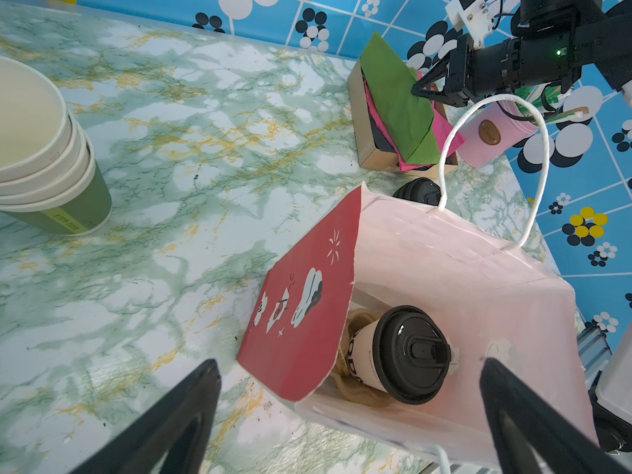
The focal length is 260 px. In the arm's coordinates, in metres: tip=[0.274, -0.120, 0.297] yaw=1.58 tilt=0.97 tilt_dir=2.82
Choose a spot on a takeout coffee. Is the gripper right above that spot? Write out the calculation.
Takeout coffee: pixel (400, 356)
Where the gripper would land: (319, 368)
Gap right in the image ~ 0.126 m
Gap up in the image ~ 0.000 m
Image right, in the arm's axes = (cos(yaw), sin(yaw)) = (cos(1.58), sin(1.58)) = (-0.009, 1.000)
Image up, in the arm's axes = (-sin(yaw), cos(yaw)) = (-1.000, -0.009)
Move = gap right * image right + gap up * image up = 0.126 * (-0.009, 1.000) + 0.000 * (-1.000, -0.009) = (-0.001, 0.126) m
Goal = tip + move = (0.274, -0.120) + (-0.001, 0.126) = (0.273, 0.006) m
Distance to move = sqrt((-0.001)**2 + 0.126**2) = 0.126 m
Lined up (within 0.02 m)? 0.126 >= 0.02, so no
